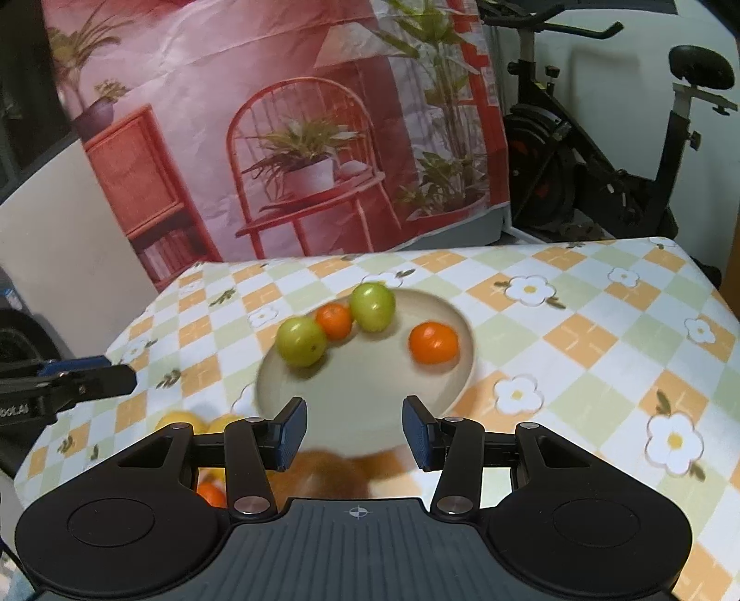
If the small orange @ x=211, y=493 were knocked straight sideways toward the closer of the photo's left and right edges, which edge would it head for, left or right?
Left
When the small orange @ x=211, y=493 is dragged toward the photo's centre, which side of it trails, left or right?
Left
